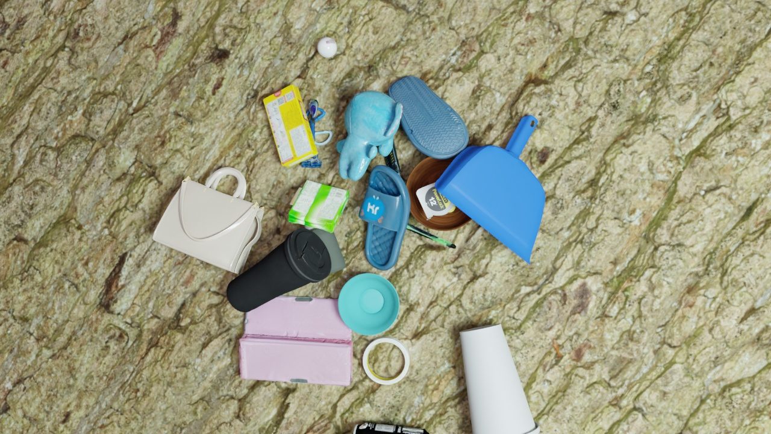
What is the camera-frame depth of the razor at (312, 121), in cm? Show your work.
Edges: (311, 100), (311, 168)
Physical size parallel to the image plane ≈ 13.8 cm
Size in the image = 168 - 100 = 68 px
Focal length ≈ 550 px
Depth = focal length · physical size / size in the image = 550 · 13.8 / 68 = 111.6 cm
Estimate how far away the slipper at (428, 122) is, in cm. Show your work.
Edges: (393, 83), (456, 154)
Physical size parallel to the image plane ≈ 18.6 cm
Size in the image = √((456 - 393)² + (154 - 83)²) = 95 px
Depth = focal length · physical size / size in the image = 550 · 18.6 / 95 = 107.7 cm
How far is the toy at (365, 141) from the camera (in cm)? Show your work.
Edges: (377, 91), (354, 181)
Physical size parallel to the image plane ≈ 17.9 cm
Size in the image = √((377 - 354)² + (181 - 91)²) = 93 px
Depth = focal length · physical size / size in the image = 550 · 17.9 / 93 = 105.9 cm
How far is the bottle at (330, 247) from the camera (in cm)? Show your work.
Edges: (306, 226), (332, 273)
Physical size parallel to the image plane ≈ 11.0 cm
Size in the image = √((332 - 306)² + (273 - 226)²) = 54 px
Depth = focal length · physical size / size in the image = 550 · 11.0 / 54 = 112.0 cm
